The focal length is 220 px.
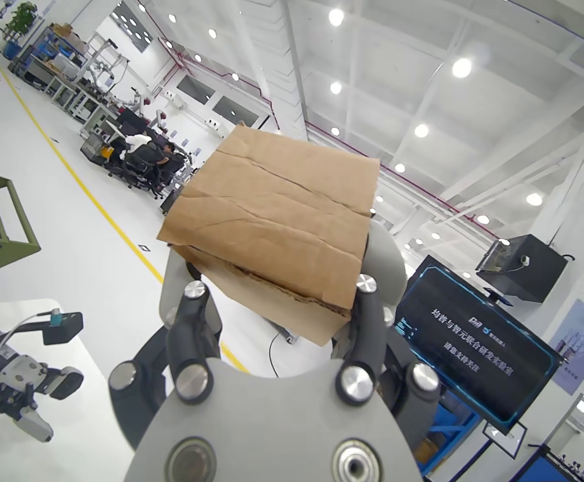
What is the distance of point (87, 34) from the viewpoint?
4753mm

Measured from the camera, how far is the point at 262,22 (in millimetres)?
3578

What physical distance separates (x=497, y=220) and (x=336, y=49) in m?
4.70

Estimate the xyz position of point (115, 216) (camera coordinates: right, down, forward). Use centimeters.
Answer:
(-213.8, -23.5, 282.1)

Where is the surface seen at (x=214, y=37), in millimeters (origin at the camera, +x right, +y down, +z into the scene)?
(-1565, -4692, 5006)

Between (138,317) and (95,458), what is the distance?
1538mm

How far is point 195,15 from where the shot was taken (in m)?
4.79

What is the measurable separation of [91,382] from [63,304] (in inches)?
50.14

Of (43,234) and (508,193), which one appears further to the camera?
(508,193)

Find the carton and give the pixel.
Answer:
[273, 220]

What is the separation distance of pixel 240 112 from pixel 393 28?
523.9 cm

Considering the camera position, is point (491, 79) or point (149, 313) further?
point (491, 79)

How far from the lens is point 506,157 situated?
10.313 ft

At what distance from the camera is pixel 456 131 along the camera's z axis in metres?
3.50

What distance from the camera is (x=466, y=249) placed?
5.39 meters

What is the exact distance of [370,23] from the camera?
9.931 feet

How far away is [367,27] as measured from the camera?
309.2 centimetres

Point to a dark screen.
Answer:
[474, 348]

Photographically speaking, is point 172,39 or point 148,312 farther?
point 172,39
